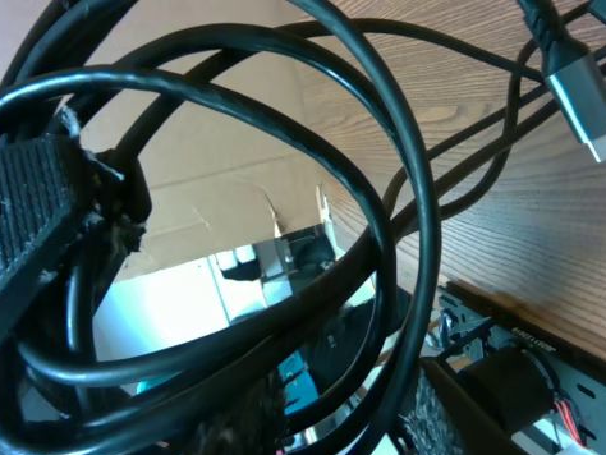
<question>Determine, in the wrist camera frame, whether the TCP must shift up or down to point straight at the plug seen at <583, 96>.</question>
<answer>Up, in its own frame.</answer>
<question>How far must the end effector move forward until its tips are level with the plug seen at <583, 96>?</question>
<answer>The plug seen at <583, 96> is 37 mm ahead.</answer>
<question>Is the plug seen at <583, 96> left or right of the gripper, and by how much?</question>
<answer>Best guess: 59 mm right.</answer>
